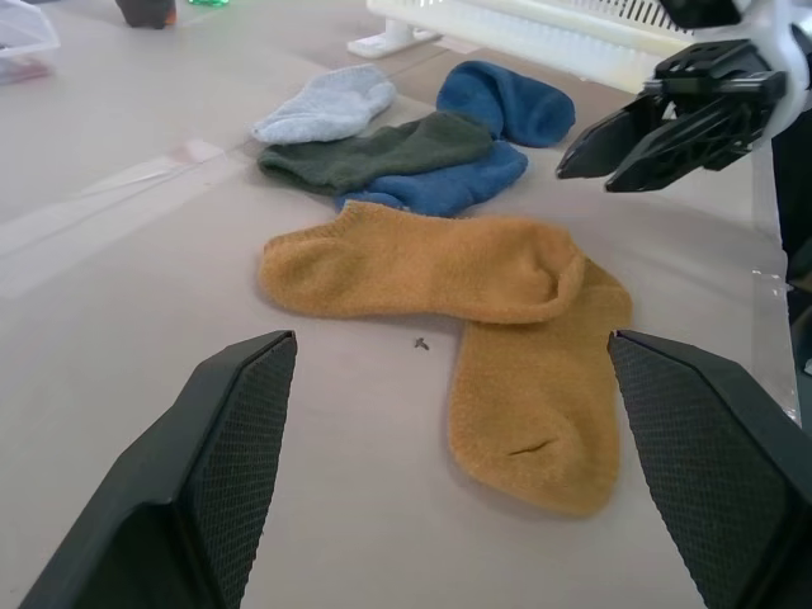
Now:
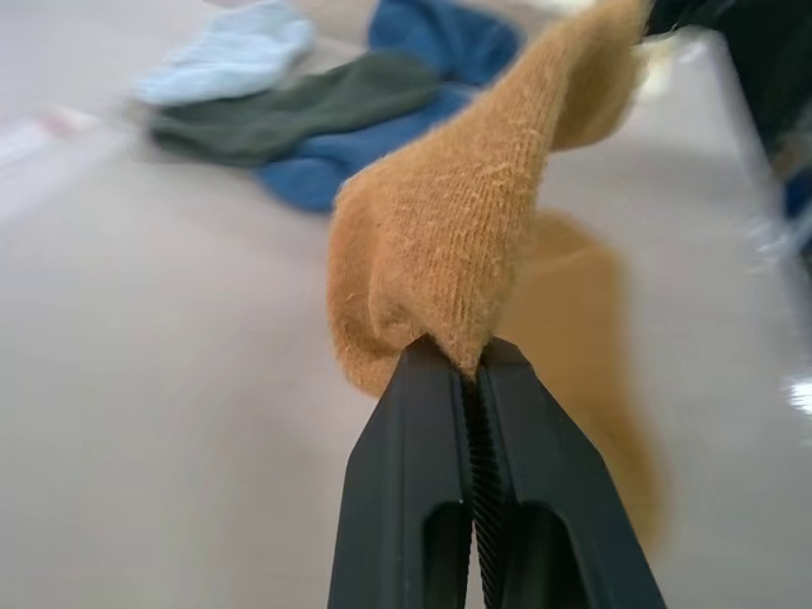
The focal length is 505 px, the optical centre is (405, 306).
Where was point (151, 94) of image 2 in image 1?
[261, 134]
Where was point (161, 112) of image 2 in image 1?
[268, 148]
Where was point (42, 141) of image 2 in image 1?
[180, 164]
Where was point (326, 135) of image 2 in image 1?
[394, 175]
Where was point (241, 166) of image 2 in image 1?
[325, 195]
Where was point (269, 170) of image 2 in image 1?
[346, 199]
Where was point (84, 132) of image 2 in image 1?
[210, 160]
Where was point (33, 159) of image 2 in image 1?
[174, 177]
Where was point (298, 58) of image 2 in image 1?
[378, 113]
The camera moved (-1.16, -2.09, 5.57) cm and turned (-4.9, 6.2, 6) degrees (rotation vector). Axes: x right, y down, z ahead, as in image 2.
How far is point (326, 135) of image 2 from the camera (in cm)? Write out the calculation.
Match in image 1: (394, 175)
Lens distortion: small
Without the rotation = (394, 175) rotated by (4.9, -6.2, -6) degrees = (322, 131)
Shift in x = 322 − 326 = -4 px, too small to triangulate
Estimated depth ≈ 27.5 cm
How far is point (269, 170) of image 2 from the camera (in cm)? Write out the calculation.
Match in image 1: (346, 199)
Lens distortion: small
Without the rotation = (346, 199) rotated by (4.9, -6.2, -6) degrees = (274, 160)
Shift in y = 160 − 170 = -10 px
Pixels from centre = 160 − 306 = -146 px
Depth = (focal length × move down − pixels from centre × move ahead) ÷ shift = (505 × (-2.09) − (-146) × 5.57) ÷ (-10) = (-1055.45 − (-813.22)) ÷ (-10) = -242.23 ÷ (-10) = 24.2 cm
